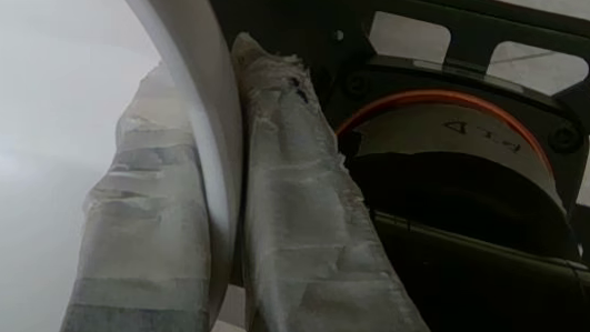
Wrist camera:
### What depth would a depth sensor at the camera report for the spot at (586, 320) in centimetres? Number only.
16.8

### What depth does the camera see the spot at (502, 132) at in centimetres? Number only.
25.5

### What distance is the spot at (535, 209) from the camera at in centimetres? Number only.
22.0

